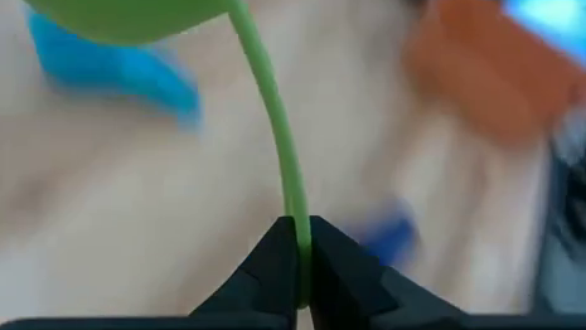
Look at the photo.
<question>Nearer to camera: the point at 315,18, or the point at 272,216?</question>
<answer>The point at 272,216.</answer>
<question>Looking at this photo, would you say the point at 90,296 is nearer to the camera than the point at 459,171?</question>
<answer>Yes.</answer>
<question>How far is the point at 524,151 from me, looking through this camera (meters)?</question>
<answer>Roughly 0.519 m.</answer>
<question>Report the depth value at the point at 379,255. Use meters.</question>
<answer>Roughly 0.320 m.</answer>
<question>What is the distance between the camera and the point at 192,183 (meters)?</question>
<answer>Roughly 0.299 m.</answer>
